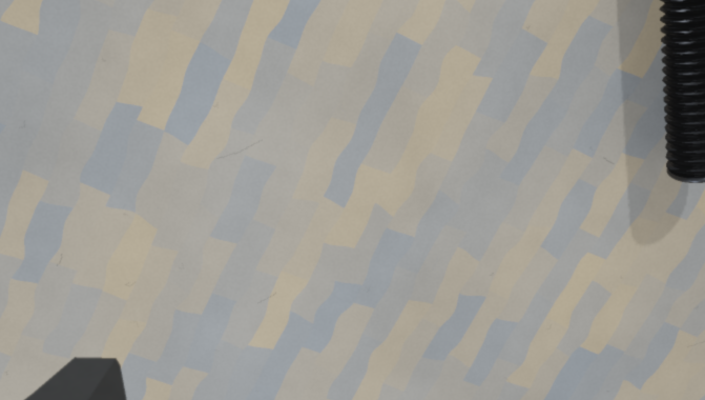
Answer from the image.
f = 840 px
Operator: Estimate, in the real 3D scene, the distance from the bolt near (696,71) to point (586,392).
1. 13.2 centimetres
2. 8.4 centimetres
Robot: 1.
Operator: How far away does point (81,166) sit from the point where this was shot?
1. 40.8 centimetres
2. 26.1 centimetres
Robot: 2.
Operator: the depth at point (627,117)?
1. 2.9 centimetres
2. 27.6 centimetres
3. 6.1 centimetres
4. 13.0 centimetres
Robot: 2.
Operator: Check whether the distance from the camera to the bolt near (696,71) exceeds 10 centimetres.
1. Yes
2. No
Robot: 1.
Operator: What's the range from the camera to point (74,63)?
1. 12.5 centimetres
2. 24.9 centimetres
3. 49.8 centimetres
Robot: 2.
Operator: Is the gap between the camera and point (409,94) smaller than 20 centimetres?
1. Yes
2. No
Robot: 2.
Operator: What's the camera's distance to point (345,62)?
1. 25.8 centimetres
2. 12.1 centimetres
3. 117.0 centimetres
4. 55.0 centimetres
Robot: 1.
